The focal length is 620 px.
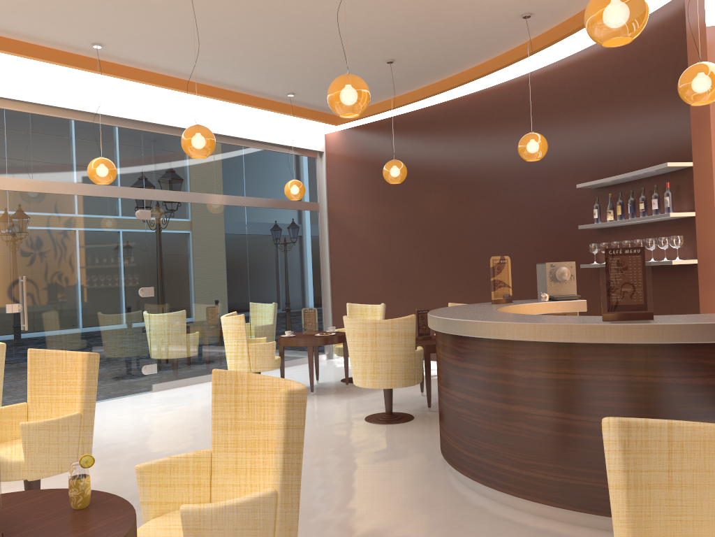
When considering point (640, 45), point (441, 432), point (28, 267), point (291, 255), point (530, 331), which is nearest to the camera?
point (530, 331)

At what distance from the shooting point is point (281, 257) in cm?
975

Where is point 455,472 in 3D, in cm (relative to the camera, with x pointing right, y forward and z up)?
(67, 421, -138)

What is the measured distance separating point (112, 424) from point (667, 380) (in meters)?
5.25

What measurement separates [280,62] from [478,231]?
3.36 metres

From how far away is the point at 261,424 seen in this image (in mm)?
2638

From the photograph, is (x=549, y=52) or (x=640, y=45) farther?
(x=549, y=52)

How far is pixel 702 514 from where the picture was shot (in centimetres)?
155

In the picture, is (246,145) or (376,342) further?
(246,145)

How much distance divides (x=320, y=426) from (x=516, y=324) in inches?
114

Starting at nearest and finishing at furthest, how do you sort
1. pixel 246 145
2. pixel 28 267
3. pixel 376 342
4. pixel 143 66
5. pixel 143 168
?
pixel 376 342, pixel 28 267, pixel 143 66, pixel 143 168, pixel 246 145

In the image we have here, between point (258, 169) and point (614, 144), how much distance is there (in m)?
5.16

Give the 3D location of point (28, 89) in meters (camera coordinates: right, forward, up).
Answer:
(-3.69, 6.94, 2.01)

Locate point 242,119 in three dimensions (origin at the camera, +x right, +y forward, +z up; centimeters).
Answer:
(-170, 918, 220)

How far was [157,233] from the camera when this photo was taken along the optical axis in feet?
26.8

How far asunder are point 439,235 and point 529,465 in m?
5.63

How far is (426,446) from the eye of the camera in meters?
5.00

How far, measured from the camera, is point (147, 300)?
8.02 metres

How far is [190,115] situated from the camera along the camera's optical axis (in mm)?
8511

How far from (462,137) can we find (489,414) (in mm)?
5559

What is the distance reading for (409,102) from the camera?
8.94 meters

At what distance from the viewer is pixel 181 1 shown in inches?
226

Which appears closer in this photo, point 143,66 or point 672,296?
point 672,296
